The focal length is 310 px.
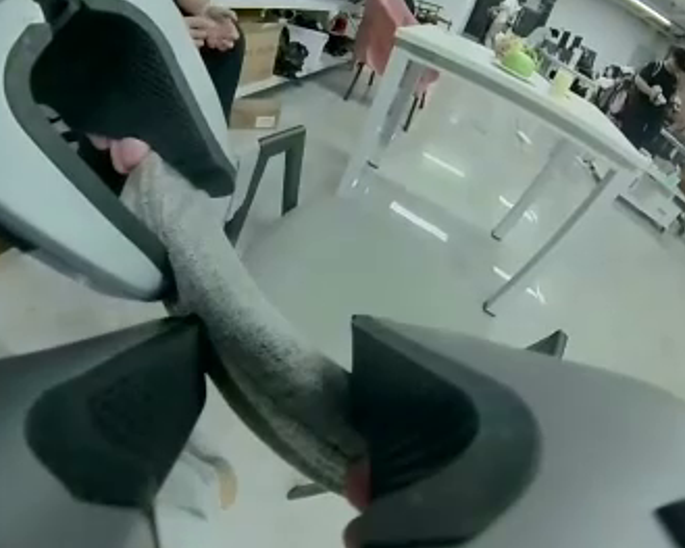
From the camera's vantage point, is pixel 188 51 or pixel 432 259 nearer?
pixel 188 51

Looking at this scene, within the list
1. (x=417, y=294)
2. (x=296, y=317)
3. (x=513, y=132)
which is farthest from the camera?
(x=513, y=132)

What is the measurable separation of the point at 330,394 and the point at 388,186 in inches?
62.42

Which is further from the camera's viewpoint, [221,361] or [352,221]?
[352,221]

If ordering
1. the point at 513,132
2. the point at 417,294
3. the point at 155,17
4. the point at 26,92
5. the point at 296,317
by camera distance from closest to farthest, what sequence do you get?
the point at 26,92
the point at 155,17
the point at 296,317
the point at 417,294
the point at 513,132

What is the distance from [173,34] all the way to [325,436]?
0.155 meters

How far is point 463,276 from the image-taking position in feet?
4.560

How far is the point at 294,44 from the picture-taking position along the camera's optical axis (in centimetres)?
151.2

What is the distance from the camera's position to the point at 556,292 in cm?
154.1

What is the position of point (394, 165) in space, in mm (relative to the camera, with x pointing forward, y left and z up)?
(1731, -312, 597)

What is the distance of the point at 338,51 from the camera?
2.198m

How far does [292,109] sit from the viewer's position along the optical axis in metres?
1.727

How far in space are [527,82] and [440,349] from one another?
0.998 m

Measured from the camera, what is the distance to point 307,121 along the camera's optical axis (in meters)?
1.684

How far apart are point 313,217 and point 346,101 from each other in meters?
1.272

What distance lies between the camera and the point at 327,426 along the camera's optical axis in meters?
0.098

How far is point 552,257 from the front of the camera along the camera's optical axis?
1029mm

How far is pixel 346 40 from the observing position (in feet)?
7.230

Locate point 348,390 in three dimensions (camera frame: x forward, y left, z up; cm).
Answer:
(10.3, -0.3, -3.7)

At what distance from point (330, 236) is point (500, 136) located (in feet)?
7.649

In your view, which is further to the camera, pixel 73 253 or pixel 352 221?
pixel 352 221

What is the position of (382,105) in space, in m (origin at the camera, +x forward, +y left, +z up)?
(0.907, -0.145, 0.522)

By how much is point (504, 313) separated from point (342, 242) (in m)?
0.743
